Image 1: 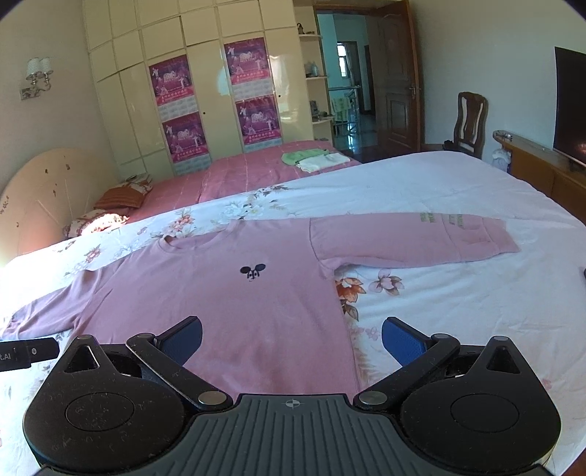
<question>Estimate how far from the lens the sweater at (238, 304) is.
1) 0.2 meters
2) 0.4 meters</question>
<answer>2</answer>
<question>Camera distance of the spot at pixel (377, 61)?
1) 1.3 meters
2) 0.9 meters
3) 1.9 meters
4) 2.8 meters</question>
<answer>4</answer>
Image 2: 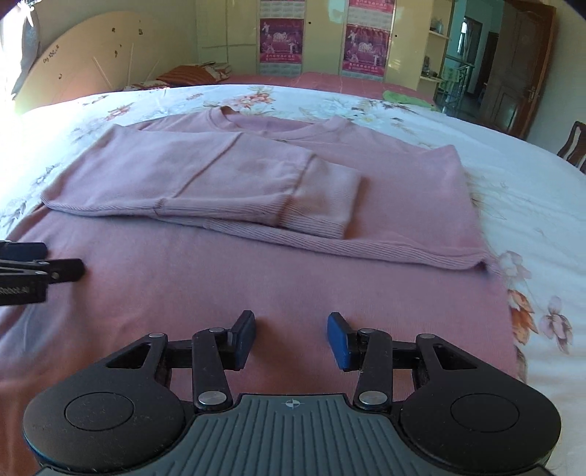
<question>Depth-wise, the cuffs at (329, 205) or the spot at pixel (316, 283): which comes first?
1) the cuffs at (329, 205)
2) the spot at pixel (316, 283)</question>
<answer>2</answer>
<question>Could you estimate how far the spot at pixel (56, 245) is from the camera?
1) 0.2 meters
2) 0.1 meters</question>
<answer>1</answer>
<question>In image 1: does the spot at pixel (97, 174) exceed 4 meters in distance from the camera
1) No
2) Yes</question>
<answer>1</answer>
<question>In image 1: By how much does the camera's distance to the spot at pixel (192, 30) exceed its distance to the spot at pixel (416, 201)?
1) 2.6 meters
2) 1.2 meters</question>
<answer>2</answer>
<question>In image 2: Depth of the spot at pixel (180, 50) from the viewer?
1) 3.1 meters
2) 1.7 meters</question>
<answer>2</answer>
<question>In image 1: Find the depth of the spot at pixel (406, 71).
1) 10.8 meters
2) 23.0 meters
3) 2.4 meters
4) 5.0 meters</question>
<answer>3</answer>
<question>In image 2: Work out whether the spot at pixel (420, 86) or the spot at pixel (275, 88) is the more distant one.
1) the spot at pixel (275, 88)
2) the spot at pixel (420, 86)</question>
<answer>2</answer>
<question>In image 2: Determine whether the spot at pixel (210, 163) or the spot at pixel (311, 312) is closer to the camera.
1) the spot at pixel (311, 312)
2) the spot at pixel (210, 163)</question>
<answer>1</answer>
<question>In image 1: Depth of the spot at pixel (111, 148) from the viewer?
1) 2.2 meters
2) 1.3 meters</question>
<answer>1</answer>
